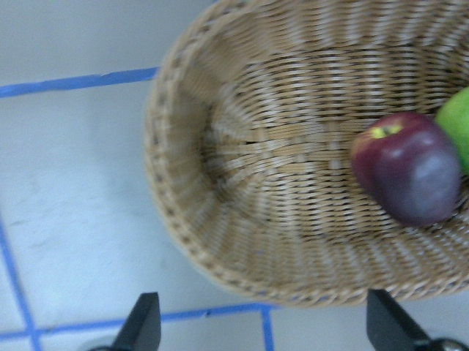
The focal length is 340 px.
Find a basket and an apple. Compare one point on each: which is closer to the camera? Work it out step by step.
Basket: at (266, 91), depth ≈ 28.8 cm
Apple: at (406, 164), depth ≈ 23.6 cm
Depths: 23.6 < 28.8
Closer to the camera: apple
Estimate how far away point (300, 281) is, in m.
0.271
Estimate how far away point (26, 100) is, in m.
0.284
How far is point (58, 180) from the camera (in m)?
0.302
